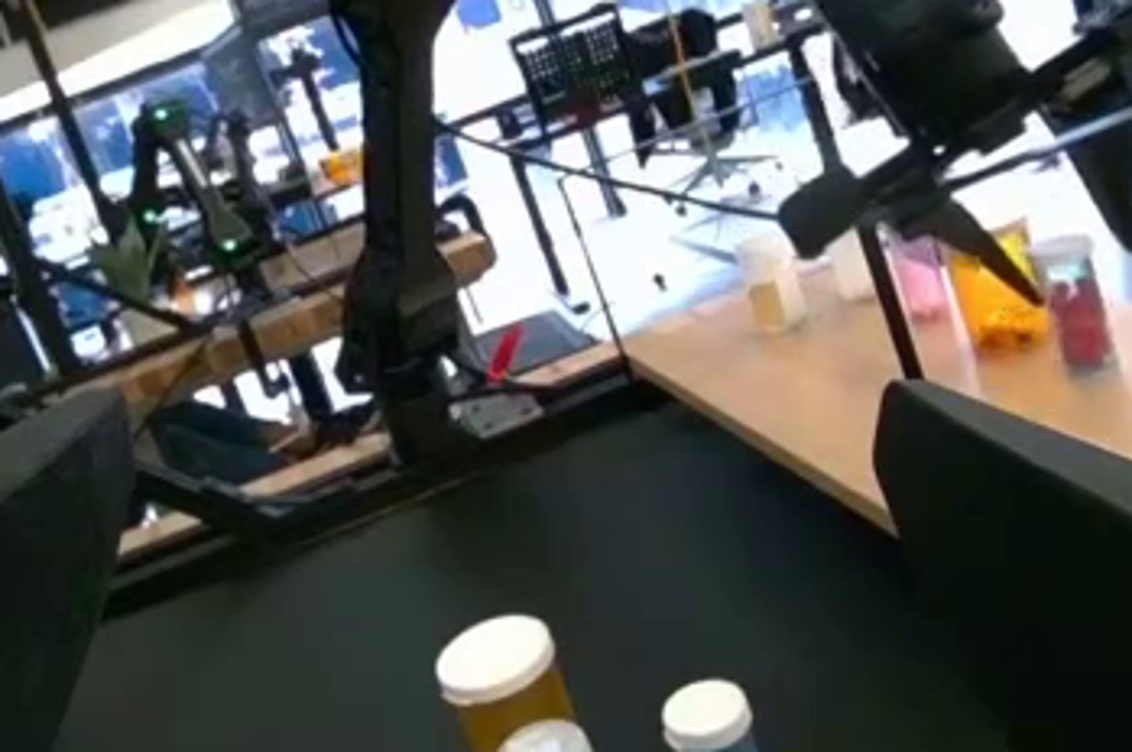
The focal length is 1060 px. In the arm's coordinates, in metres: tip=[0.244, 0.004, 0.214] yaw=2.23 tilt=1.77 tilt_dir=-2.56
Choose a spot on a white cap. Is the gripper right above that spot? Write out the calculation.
White cap: pixel (705, 708)
Where the gripper would land: below the image
Error right in the image ≈ 0.025 m
Error up in the image ≈ 0.200 m
Image right, in the arm's axes = (cos(yaw), sin(yaw)) = (cos(2.23), sin(2.23)) = (-0.612, 0.790)
Image up, in the arm's axes = (-sin(yaw), cos(yaw)) = (-0.790, -0.612)
Move = error right · image right + error up · image up = 0.025 · (-0.612, 0.790) + 0.200 · (-0.790, -0.612) = (-0.173, -0.103) m
Goal = tip + move = (0.244, 0.004) + (-0.173, -0.103) = (0.071, -0.099) m
Length of the move = √((-0.173)² + (-0.103)²) = 0.201 m
Lined up (within 0.02 m)? 0.201 ≥ 0.02, so no
